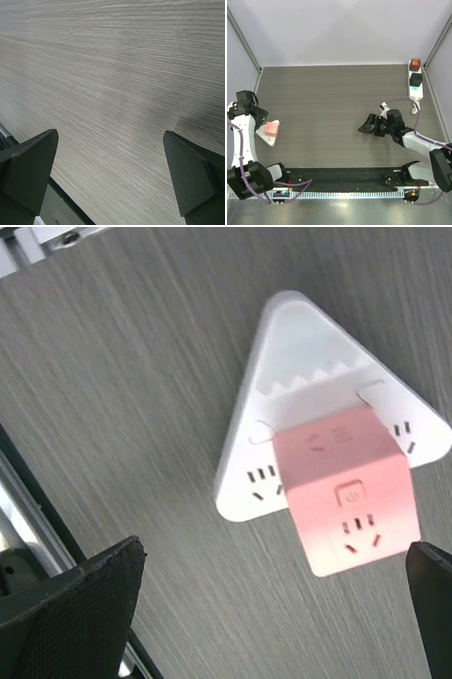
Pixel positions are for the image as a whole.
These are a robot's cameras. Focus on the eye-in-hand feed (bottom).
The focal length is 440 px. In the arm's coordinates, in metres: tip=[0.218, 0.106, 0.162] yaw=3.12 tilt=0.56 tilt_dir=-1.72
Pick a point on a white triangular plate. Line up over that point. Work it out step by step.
White triangular plate: at (265, 381)
Where the gripper would land: (265, 465)
Offset right in the picture ≈ 0.000 m
Offset up in the picture ≈ 0.048 m
Picture right, in the arm's axes = (cos(yaw), sin(yaw)) = (cos(3.12), sin(3.12)) = (-1.000, 0.022)
Picture up, in the arm's axes = (-sin(yaw), cos(yaw)) = (-0.022, -1.000)
Move = offset right × picture right + offset up × picture up = 0.000 × (-1.000, 0.022) + 0.048 × (-0.022, -1.000) = (-0.001, -0.048) m
Target = tip + move = (0.218, 0.106) + (-0.001, -0.048) = (0.217, 0.058) m
Length of the move = √((-0.001)² + (-0.048)²) = 0.048 m
Lined up already (within 0.02 m)? 0.048 ≥ 0.02, so no
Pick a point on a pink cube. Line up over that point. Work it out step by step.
Pink cube: at (344, 493)
Where the gripper would land: (265, 465)
Offset right in the picture ≈ 0.034 m
Offset up in the picture ≈ 0.001 m
Picture right, in the arm's axes = (cos(yaw), sin(yaw)) = (cos(3.12), sin(3.12)) = (-1.000, 0.022)
Picture up, in the arm's axes = (-sin(yaw), cos(yaw)) = (-0.022, -1.000)
Move = offset right × picture right + offset up × picture up = 0.034 × (-1.000, 0.022) + 0.001 × (-0.022, -1.000) = (-0.034, 0.000) m
Target = tip + move = (0.218, 0.106) + (-0.034, 0.000) = (0.184, 0.106) m
Length of the move = √((-0.034)² + 0.000²) = 0.034 m
Lined up already (within 0.02 m)? 0.034 ≥ 0.02, so no
